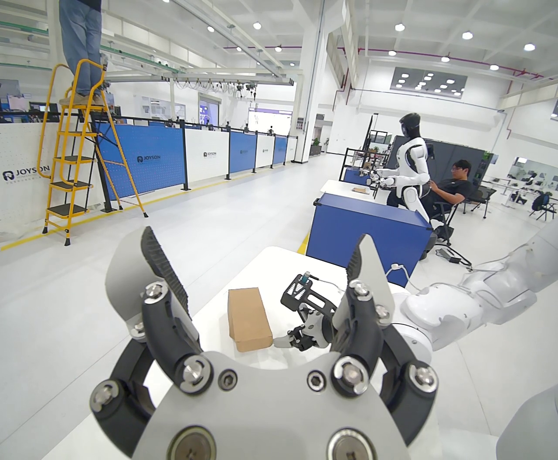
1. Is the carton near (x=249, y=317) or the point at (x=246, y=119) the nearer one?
The carton near (x=249, y=317)
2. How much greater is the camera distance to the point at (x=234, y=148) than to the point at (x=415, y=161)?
9.3 feet
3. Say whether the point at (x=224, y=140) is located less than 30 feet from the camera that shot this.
Yes
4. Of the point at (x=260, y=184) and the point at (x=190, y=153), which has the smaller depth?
The point at (x=190, y=153)
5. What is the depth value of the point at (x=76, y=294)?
4.6 feet
